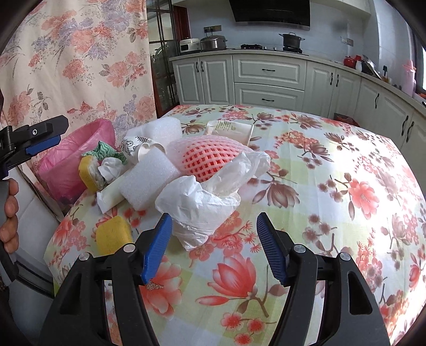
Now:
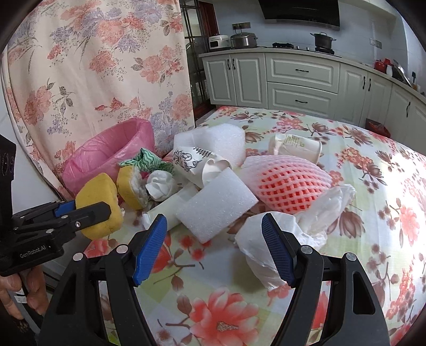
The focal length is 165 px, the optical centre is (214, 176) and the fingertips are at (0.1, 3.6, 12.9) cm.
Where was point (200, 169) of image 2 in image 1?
[136, 151]
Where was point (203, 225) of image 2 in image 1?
[136, 195]
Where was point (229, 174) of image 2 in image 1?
[155, 152]
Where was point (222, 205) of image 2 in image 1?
[149, 177]
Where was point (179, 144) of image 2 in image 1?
[128, 135]
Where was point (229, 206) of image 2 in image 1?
[153, 177]
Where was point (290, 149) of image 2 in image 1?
[221, 133]
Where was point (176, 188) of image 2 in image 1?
[123, 171]
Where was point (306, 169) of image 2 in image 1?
[222, 143]
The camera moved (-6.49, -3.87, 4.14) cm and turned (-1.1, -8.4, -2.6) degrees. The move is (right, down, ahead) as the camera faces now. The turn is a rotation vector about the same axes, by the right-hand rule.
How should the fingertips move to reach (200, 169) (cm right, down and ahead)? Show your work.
Same point in image 1: (136, 151)
Lens distortion: too large to triangulate
Depth by eye: about 20.5 cm
Right of the camera = (x - centre x) * depth / focal length = (200 - 214) * 20.5 / 165 = -1.7 cm
Down from the camera = (y - centre y) * depth / focal length = (169 - 176) * 20.5 / 165 = -0.9 cm
Offset = (right, down, depth) - fingertips = (-1.7, -0.9, 20.5) - (0.1, 3.6, 12.9) = (-1.8, -4.5, 7.6) cm
Between the fingers? no
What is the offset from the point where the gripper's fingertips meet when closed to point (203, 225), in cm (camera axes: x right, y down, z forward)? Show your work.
Same point in image 1: (136, 195)
Lens distortion: too large to triangulate
Depth by eye: about 18.0 cm
Right of the camera: about -1.2 cm
Down from the camera: about 5.6 cm
Offset = (right, down, depth) - fingertips = (-1.2, 5.6, 18.0) - (0.1, 3.6, 12.9) = (-1.3, 2.0, 5.1) cm
Between the fingers? no
